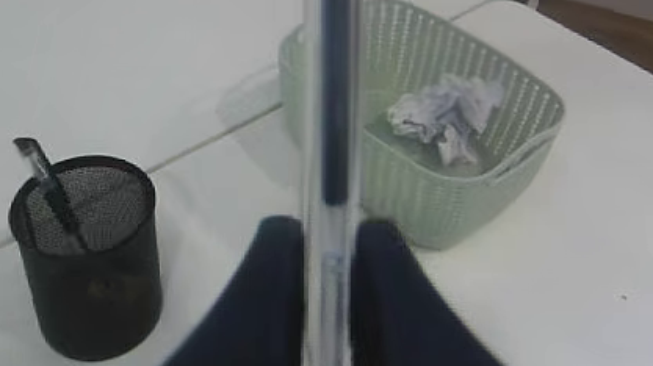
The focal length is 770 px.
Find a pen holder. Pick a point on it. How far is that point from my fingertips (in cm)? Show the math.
Where the fingertips would meet: pixel (328, 276), depth: about 12.0 cm
Pen holder: pixel (96, 287), depth: about 45.1 cm
Forward = object depth - fingertip depth = 45.1 - 12.0 = 33.1 cm
Right of the fingertips: about -12.9 cm
Down from the fingertips: about 9.3 cm
Straight-line distance = sqrt(forward^2 + right^2 + down^2) = sqrt(33.1^2 + (-12.9)^2 + 9.3^2) = 36.7 cm
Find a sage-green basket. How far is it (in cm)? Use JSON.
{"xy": [412, 47], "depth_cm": 69.0}
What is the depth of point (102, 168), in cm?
48.9
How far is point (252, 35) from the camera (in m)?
0.779
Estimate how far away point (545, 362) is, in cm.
51.3
